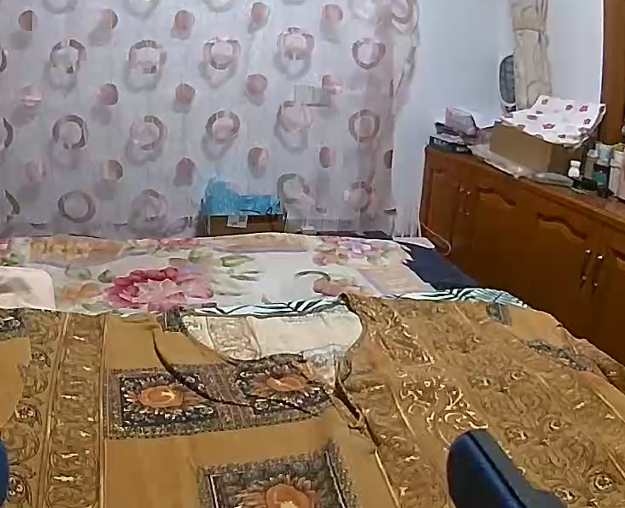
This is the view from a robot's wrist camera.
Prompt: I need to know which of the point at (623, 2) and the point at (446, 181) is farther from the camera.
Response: point at (446, 181)

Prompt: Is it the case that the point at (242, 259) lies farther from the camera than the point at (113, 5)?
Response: no

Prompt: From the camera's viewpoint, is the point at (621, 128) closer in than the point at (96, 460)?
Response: no

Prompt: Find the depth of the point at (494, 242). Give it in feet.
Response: 6.6

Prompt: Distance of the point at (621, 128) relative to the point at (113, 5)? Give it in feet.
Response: 6.9

